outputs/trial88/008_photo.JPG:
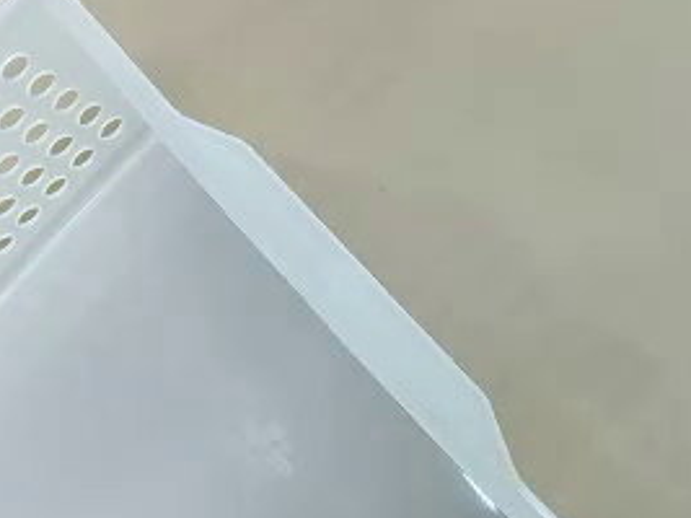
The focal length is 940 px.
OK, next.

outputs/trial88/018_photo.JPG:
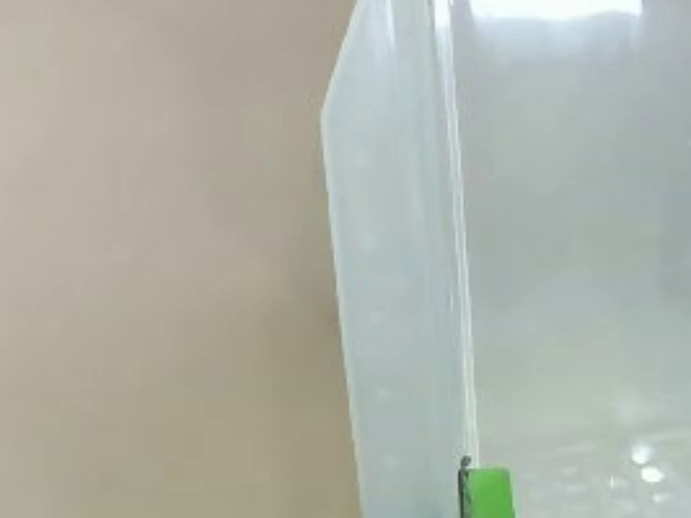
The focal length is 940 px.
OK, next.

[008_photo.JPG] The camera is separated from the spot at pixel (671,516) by 22.6 cm.
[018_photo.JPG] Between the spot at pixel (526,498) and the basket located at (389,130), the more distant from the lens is the spot at pixel (526,498).
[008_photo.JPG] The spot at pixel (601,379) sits 23.5 cm from the camera.
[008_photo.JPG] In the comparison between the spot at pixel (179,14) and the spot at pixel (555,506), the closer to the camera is the spot at pixel (555,506).
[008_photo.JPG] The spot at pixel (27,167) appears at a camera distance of 25.0 cm.
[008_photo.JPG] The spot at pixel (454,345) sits 24.2 cm from the camera.
